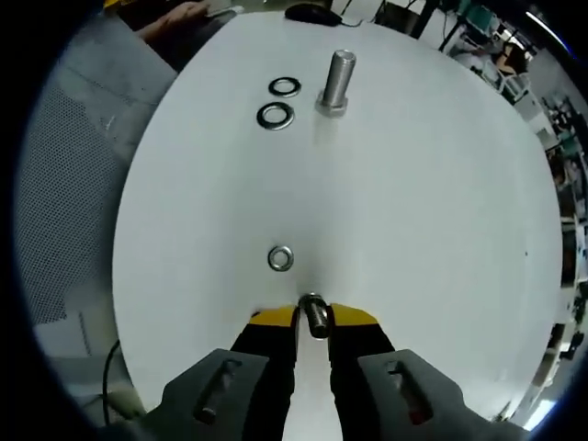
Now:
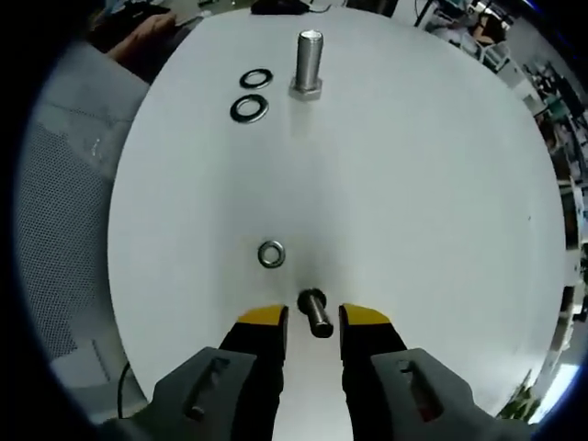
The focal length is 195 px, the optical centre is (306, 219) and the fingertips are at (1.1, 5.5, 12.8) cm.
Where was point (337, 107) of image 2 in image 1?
[360, 125]
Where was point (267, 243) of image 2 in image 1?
[277, 247]
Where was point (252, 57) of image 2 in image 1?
[282, 64]
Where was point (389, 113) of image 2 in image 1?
[406, 138]
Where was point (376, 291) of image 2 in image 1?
[372, 300]
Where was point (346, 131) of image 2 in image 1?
[365, 151]
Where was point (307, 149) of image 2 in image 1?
[324, 163]
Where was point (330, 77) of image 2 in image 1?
[355, 93]
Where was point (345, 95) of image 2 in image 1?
[368, 115]
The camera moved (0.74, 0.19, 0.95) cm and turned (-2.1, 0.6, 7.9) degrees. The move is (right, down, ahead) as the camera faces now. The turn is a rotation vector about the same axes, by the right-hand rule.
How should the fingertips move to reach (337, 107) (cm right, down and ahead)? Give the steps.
In image 1: (360, 125)
Lens distortion: too large to triangulate
Depth ≈ 15.9 cm
Right of the camera ≈ 2.9 cm
Down from the camera ≈ -10.6 cm
Offset = (right, down, depth) - fingertips = (2.9, -10.6, 15.9) - (1.1, 5.5, 12.8) = (1.8, -16.1, 3.1) cm
Would closing now pinch that exact spot? no
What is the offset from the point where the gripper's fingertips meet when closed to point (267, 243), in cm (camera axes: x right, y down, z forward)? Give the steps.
In image 1: (277, 247)
Lens distortion: small
Without the rotation = (277, 247) rotated by (2.1, -0.6, -7.9) degrees = (279, 244)
Shift in x = 279 - 267 = 12 px
Pixels from centre = 279 - 306 = -27 px
Depth = (focal length × move right - pixels from centre × move ahead) / shift = (195 × 0.74 - (-27) × 0.95) / 12 = (144.3 - (-25.65)) / 12 = 169.95 / 12 = 14.2 cm
Right of the camera = (x - centre x) × depth / focal length = (267 - 306) × 14.2 / 195 = -2.8 cm
Down from the camera = (y - centre y) × depth / focal length = (243 - 219) × 14.2 / 195 = 1.7 cm
Offset = (right, down, depth) - fingertips = (-2.8, 1.7, 14.2) - (1.1, 5.5, 12.8) = (-3.9, -3.8, 1.4) cm
Would closing now pinch that exact spot? no
